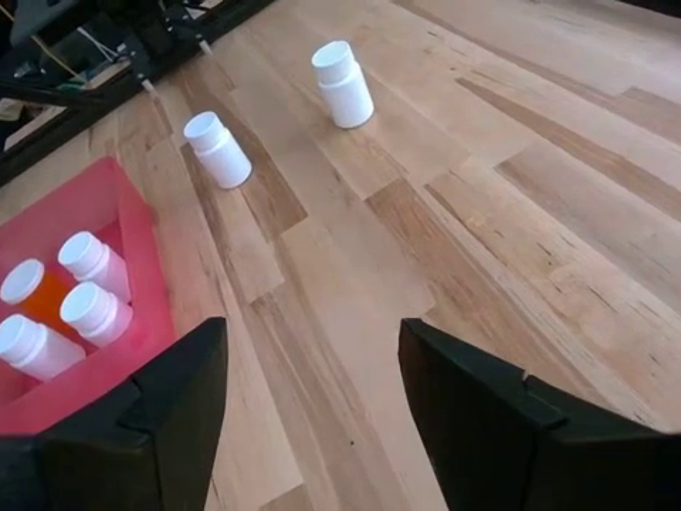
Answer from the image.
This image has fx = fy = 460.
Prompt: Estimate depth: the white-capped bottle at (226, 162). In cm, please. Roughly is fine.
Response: That's 45 cm.

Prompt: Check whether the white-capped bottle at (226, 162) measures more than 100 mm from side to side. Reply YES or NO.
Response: NO

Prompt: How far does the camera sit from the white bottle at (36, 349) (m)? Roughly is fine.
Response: 0.37 m, roughly.

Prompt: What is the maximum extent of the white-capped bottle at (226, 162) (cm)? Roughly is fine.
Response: 8 cm end to end.

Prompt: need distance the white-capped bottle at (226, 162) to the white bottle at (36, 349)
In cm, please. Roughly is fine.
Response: That's roughly 24 cm.

